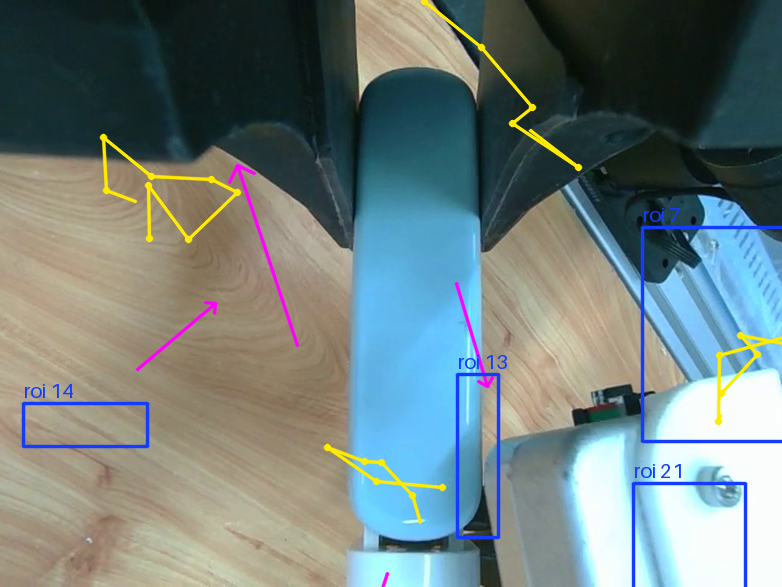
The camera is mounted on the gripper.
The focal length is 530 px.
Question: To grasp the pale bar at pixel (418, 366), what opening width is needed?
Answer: Looks like 2.8 centimetres.

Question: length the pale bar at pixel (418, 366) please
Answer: Approximately 10.1 centimetres.

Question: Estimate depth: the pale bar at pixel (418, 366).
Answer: It's 11.1 centimetres away.

